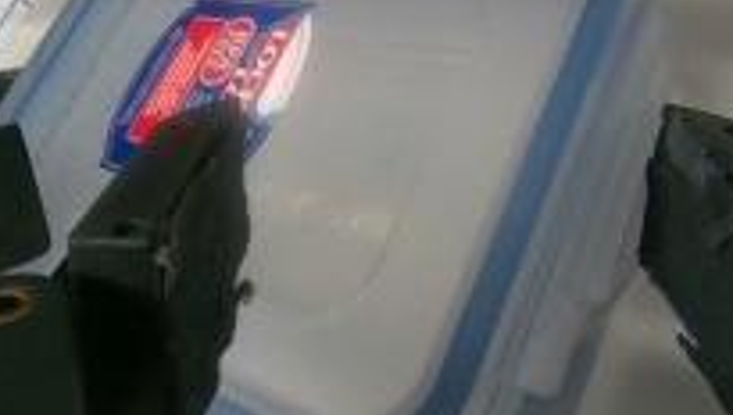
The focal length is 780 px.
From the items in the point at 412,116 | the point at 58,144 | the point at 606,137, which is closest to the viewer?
the point at 606,137

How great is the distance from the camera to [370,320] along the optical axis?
3.86 inches

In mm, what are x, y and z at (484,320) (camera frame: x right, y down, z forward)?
(13, 13, 90)

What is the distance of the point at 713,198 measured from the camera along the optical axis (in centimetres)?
8.2

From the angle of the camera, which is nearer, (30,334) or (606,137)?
(30,334)

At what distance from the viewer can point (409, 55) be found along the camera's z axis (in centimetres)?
10.7

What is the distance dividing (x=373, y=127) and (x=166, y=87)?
39 millimetres

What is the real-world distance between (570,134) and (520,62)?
13 millimetres

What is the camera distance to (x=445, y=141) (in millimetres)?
102

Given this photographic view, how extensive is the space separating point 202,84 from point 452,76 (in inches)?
1.63

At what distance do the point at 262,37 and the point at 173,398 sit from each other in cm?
6.8

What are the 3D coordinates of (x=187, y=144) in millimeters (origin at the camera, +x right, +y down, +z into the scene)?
(-19, -7, 82)

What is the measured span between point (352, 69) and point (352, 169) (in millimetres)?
19

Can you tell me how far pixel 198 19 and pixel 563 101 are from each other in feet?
0.242

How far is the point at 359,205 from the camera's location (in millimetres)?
105

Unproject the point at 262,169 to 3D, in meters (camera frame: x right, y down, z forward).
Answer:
(-0.014, -0.005, 0.103)

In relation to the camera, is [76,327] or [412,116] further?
[412,116]

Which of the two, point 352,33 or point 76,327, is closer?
point 76,327

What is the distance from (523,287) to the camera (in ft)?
0.300

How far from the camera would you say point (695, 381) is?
123 mm

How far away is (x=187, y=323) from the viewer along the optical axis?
73mm

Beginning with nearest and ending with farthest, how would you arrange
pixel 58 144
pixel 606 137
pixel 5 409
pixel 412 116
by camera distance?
pixel 5 409, pixel 606 137, pixel 412 116, pixel 58 144

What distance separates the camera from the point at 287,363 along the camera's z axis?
9.3cm
